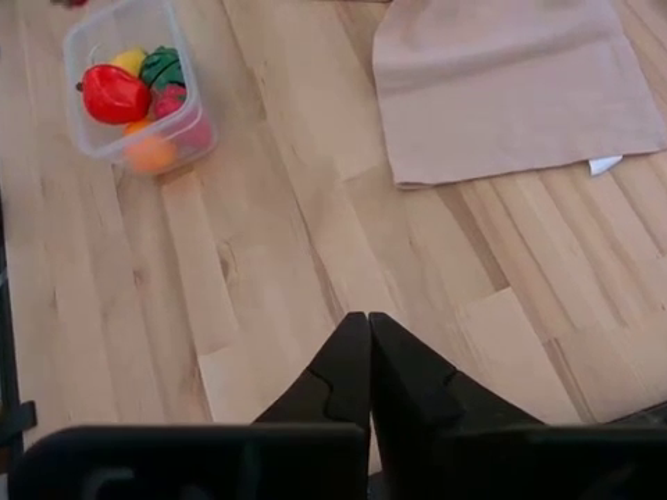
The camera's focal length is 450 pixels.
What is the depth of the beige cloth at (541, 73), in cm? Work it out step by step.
Physical size ≈ 22.9 cm
Opposite edges: (378, 98), (635, 59)
Size in the image = √((635 - 378)² + (98 - 59)²) = 260 px
Depth = focal length · physical size / size in the image = 450 · 22.9 / 260 = 39.6 cm
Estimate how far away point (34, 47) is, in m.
0.587
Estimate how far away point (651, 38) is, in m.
0.403
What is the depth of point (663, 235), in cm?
35.7
